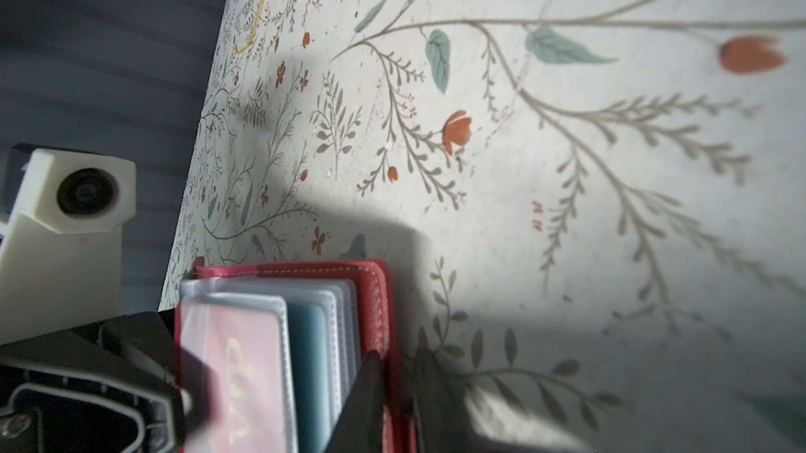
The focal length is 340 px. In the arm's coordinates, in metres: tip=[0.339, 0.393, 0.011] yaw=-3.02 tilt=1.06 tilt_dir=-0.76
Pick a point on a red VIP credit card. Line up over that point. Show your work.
Red VIP credit card: pixel (243, 395)
Where the gripper would land: (406, 372)
Error right in the image ≈ -0.043 m
Error up in the image ≈ -0.010 m
Image right, in the arm's axes = (cos(yaw), sin(yaw)) = (cos(-3.02), sin(-3.02)) = (-0.993, -0.121)
Image up, in the arm's axes = (-sin(yaw), cos(yaw)) = (0.121, -0.993)
Move = error right × image right + error up × image up = -0.043 × (-0.993, -0.121) + (-0.010) × (0.121, -0.993) = (0.041, 0.015) m
Goal = tip + move = (0.339, 0.393) + (0.041, 0.015) = (0.380, 0.408) m
Length of the move = √(0.041² + 0.015²) = 0.044 m
Lined up already (within 0.02 m)? 0.044 ≥ 0.02, so no
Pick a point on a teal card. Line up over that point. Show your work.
Teal card: pixel (308, 379)
Where the gripper would land: (406, 372)
Error right in the image ≈ -0.017 m
Error up in the image ≈ -0.002 m
Image right, in the arm's axes = (cos(yaw), sin(yaw)) = (cos(-3.02), sin(-3.02)) = (-0.993, -0.121)
Image up, in the arm's axes = (-sin(yaw), cos(yaw)) = (0.121, -0.993)
Move = error right × image right + error up × image up = -0.017 × (-0.993, -0.121) + (-0.002) × (0.121, -0.993) = (0.017, 0.004) m
Goal = tip + move = (0.339, 0.393) + (0.017, 0.004) = (0.356, 0.397) m
Length of the move = √(0.017² + 0.004²) = 0.017 m
Lined up already (within 0.02 m)? 0.017 < 0.02, so yes
